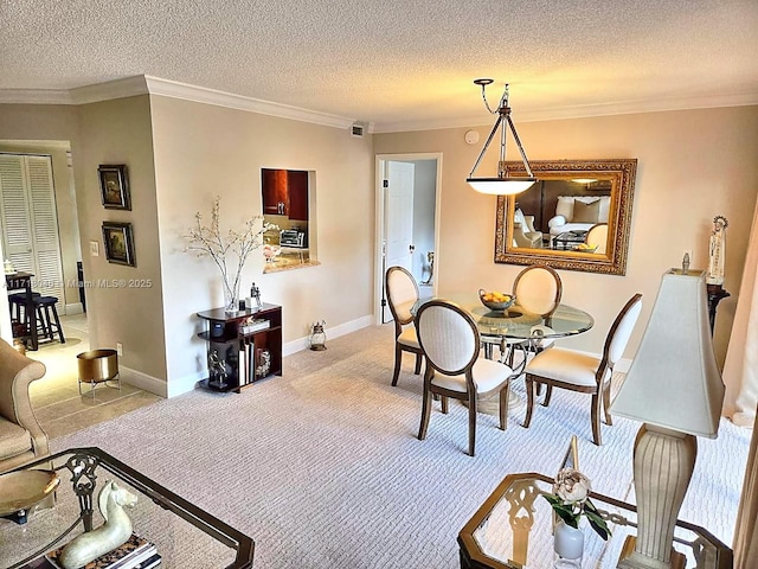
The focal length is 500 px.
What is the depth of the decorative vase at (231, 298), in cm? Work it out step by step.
Endpoints: (234, 280), (233, 315)
Actual span ≈ 30.8 cm
Span in the image = √((234 - 233)² + (315 - 280)²) = 35 px
Depth = focal length × actual span / span in the image = 500 × 30.8 / 35 = 440.0 cm
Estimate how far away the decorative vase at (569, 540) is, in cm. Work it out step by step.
Endpoints: (561, 520), (561, 558)
Actual span ≈ 12.7 cm
Span in the image = 558 - 520 = 38 px
Depth = focal length × actual span / span in the image = 500 × 12.7 / 38 = 167.1 cm
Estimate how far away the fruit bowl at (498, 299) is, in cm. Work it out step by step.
Endpoints: (478, 296), (514, 301)
Actual span ≈ 27.9 cm
Span in the image = √((514 - 478)² + (301 - 296)²) = 36 px
Depth = focal length × actual span / span in the image = 500 × 27.9 / 36 = 387.5 cm
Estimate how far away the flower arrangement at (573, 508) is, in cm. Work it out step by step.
Endpoints: (561, 470), (606, 541)
Actual span ≈ 27.6 cm
Span in the image = √((606 - 561)² + (541 - 470)²) = 84 px
Depth = focal length × actual span / span in the image = 500 × 27.6 / 84 = 164.3 cm
